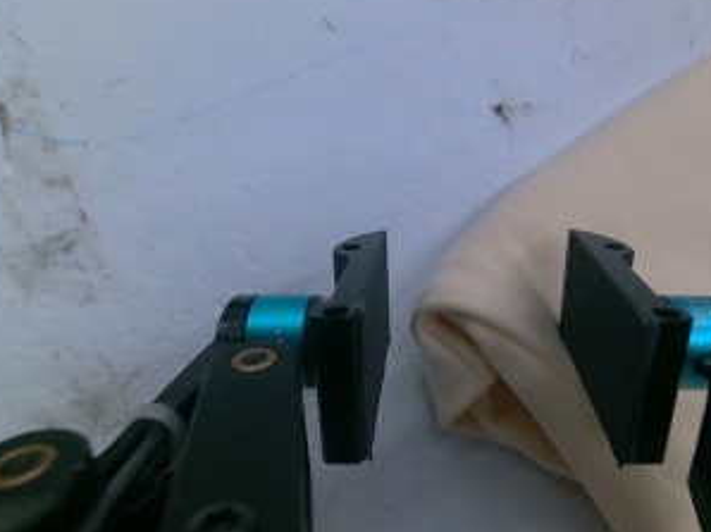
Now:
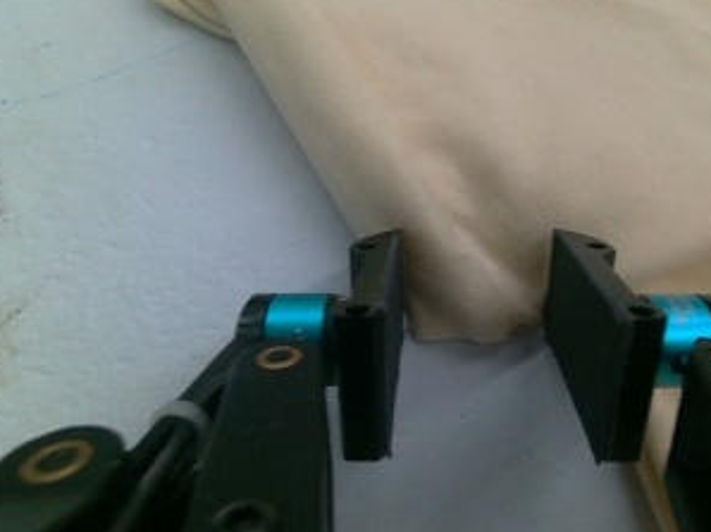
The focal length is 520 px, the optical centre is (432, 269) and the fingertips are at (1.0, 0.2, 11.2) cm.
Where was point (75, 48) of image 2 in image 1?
[152, 85]
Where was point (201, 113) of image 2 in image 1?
[293, 164]
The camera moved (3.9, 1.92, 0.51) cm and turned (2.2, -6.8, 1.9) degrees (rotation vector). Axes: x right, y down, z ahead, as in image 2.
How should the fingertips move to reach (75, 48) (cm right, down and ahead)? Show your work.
Match in image 1: (152, 85)
Lens distortion: small
Corrected for the turn = (152, 85) rotated by (-2.2, 6.8, -1.9) degrees = (225, 124)
Disparity in x = 225 - 75 = 150 px
Pixels from centre = 225 - 432 = -207 px
Depth = (focal length * move right - pixels from centre * move ahead) / disparity = (520 * 3.9 - (-207) * 0.51) / 150 = (2028 - (-105.57)) / 150 = 2133.57 / 150 = 14.2 cm
Right of the camera = (x - centre x) * depth / focal length = (75 - 432) * 14.2 / 520 = -9.7 cm
Down from the camera = (y - centre y) * depth / focal length = (48 - 269) * 14.2 / 520 = -6.0 cm
From the fingertips = (right, down, depth) - fingertips = (-9.7, -6.0, 14.2) - (1.0, 0.2, 11.2) = (-10.7, -6.2, 3.0) cm
Would closing now pinch that exact spot? no
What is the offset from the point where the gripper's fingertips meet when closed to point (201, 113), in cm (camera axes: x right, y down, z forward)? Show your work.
Match in image 1: (293, 164)
Lens distortion: small
Corrected for the turn = (293, 164) rotated by (-2.2, 6.8, -1.9) degrees = (355, 190)
Disparity in x = 355 - 201 = 154 px
Pixels from centre = 355 - 432 = -77 px
Depth = (focal length * move right - pixels from centre * move ahead) / disparity = (520 * 3.9 - (-77) * 0.51) / 154 = (2028 - (-39.27)) / 154 = 2067.27 / 154 = 13.4 cm
Right of the camera = (x - centre x) * depth / focal length = (201 - 432) * 13.4 / 520 = -6.0 cm
Down from the camera = (y - centre y) * depth / focal length = (113 - 269) * 13.4 / 520 = -4.0 cm
From the fingertips = (right, down, depth) - fingertips = (-6.0, -4.0, 13.4) - (1.0, 0.2, 11.2) = (-7.0, -4.2, 2.2) cm
Would closing now pinch that exact spot? no
